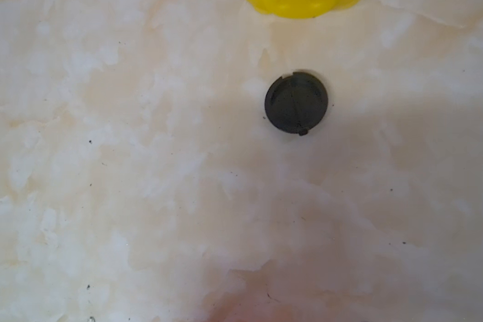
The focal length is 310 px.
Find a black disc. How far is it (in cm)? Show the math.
Position in the image: (295, 103)
Endpoints: (275, 81), (317, 123)
Size in pixels = sqrt((317 - 275)^2 + (123 - 81)^2) = 59 px
Real size: about 3.7 cm
Distance from the camera = focal length * real size / size in pixels = 310 * 3.7 / 59 = 19.4 cm
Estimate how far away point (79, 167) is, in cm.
23.8
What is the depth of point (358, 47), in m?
0.193
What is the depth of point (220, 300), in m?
0.187
